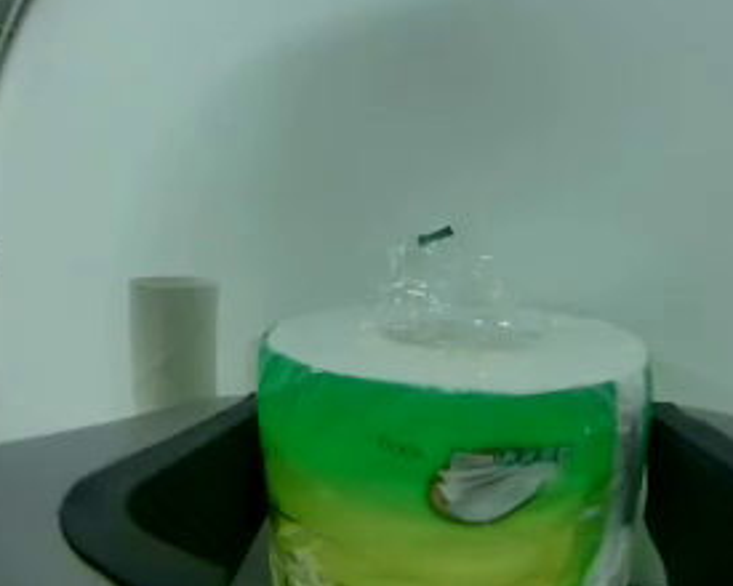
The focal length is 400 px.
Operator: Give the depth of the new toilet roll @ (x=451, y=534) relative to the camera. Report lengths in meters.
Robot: 0.059
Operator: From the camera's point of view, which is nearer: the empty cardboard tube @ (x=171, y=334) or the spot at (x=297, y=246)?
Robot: empty cardboard tube @ (x=171, y=334)
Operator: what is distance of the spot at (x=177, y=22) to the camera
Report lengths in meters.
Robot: 0.259
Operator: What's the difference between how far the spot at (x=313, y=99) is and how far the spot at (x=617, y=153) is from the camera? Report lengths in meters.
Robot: 0.078
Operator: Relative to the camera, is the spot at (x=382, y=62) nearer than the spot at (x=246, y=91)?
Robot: yes
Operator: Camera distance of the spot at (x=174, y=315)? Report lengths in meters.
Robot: 0.173
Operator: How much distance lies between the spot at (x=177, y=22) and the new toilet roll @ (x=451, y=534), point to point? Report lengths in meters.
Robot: 0.350
